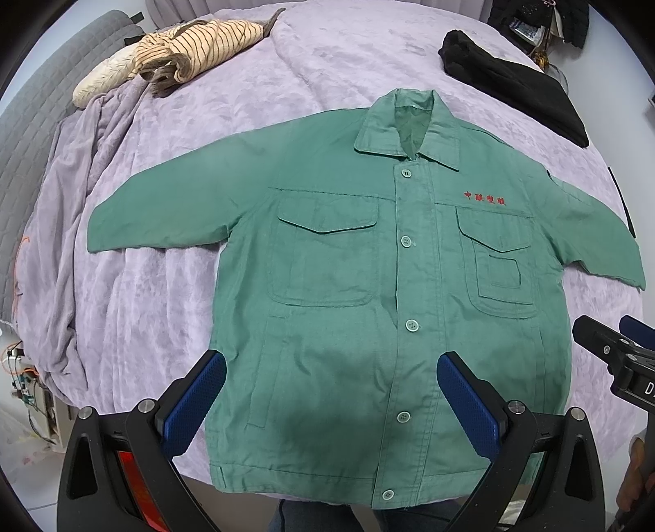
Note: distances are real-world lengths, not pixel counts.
how far between point (369, 257) and point (310, 380)
=> That's roughly 16.1 centimeters.
How far does the camera sit from point (531, 153)?
=> It's about 33.7 centimeters away.
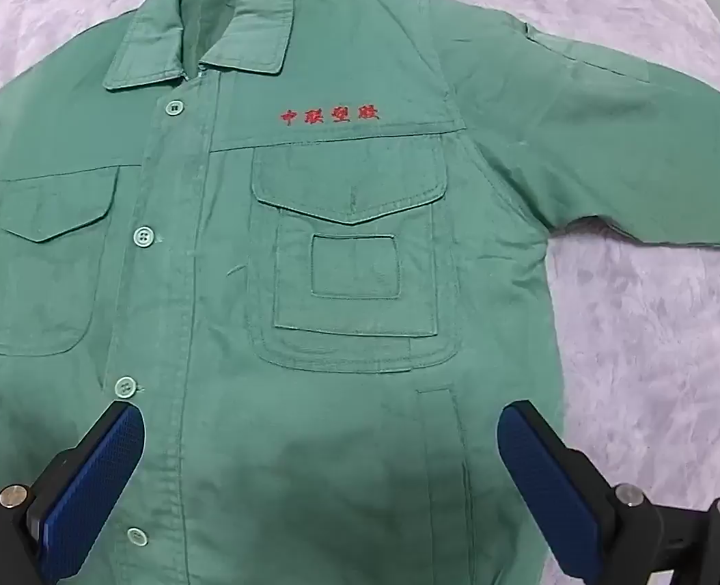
how far between point (284, 201) and point (363, 209)
=> That's roughly 5.4 centimeters.
How far does the camera sit from point (504, 312)?
=> It's about 25.7 centimeters away.
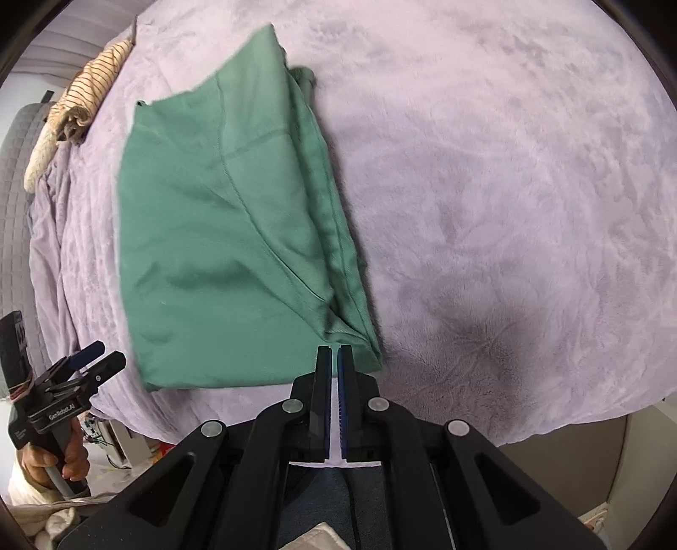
how far between point (332, 315) and point (350, 460)
=> That's roughly 8.8 centimeters.
How far does the camera sit from point (290, 116)?
=> It's about 13.1 centimeters away.
